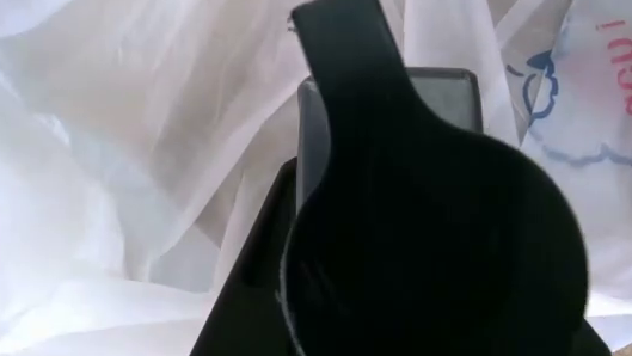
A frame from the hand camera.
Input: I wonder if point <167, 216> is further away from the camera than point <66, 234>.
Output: yes
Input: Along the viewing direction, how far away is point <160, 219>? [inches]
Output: 7.0 inches
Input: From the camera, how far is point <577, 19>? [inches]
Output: 6.7 inches
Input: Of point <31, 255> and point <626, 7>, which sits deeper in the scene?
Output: point <626, 7>
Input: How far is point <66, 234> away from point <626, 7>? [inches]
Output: 9.6 inches
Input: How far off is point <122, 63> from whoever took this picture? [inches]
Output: 6.4 inches
